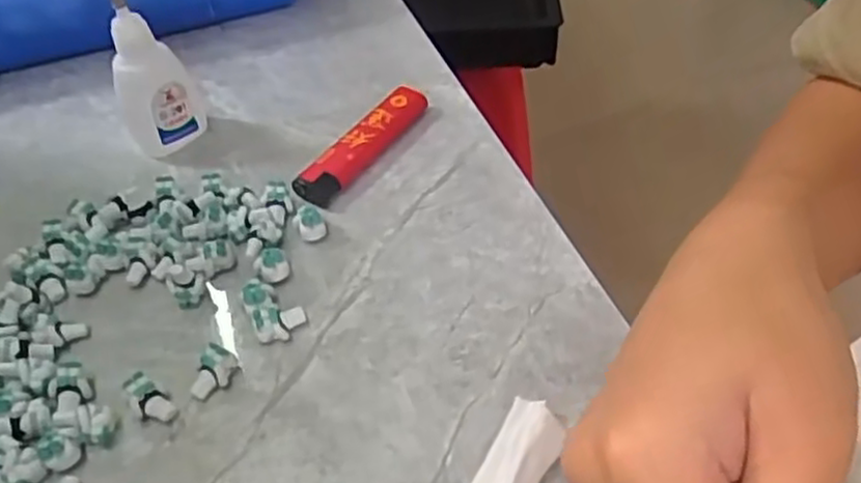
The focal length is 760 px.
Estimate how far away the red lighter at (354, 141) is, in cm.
34.7
